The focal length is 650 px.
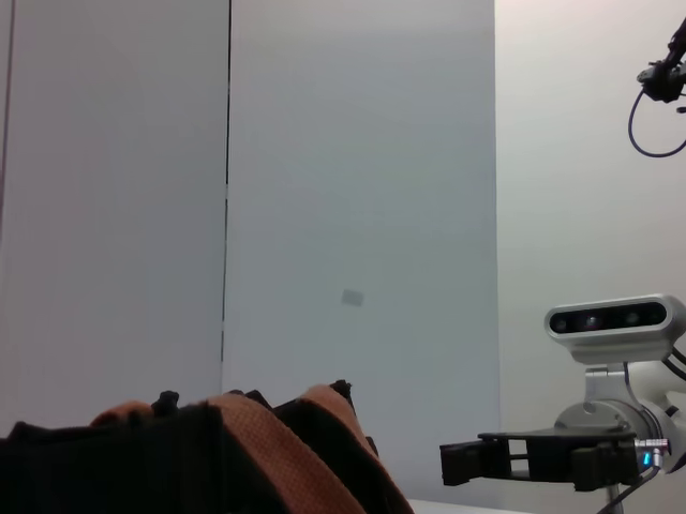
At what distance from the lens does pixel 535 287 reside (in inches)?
33.00

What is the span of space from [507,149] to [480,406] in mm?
338

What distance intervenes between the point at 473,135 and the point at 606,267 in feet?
0.79

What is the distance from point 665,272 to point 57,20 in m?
0.75

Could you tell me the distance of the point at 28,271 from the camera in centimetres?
64.4

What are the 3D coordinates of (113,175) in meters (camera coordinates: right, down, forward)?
(-0.255, -0.098, 0.753)

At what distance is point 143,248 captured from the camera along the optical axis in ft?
2.61

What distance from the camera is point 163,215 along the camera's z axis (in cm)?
82.8

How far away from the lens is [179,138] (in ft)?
2.84

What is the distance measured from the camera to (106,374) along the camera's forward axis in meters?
0.74

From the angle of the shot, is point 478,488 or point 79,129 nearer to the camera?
point 79,129

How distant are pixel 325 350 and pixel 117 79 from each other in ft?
1.41

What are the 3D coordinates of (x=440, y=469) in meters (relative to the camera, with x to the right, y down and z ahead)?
(0.134, 0.270, 0.846)

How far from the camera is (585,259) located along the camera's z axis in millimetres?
823

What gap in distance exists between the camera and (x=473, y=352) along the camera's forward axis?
0.85 m

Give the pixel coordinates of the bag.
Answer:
[183, 455]

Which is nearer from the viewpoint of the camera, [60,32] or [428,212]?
[60,32]
